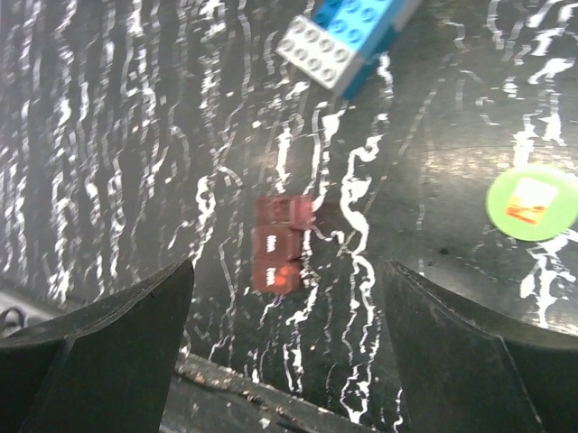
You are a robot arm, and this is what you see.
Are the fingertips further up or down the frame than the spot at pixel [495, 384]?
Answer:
up
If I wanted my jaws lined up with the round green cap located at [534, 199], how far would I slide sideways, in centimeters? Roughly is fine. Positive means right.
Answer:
+16
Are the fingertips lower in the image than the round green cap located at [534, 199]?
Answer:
yep
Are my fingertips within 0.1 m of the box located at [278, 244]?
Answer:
nope
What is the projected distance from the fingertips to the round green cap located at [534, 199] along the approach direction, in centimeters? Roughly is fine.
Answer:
8
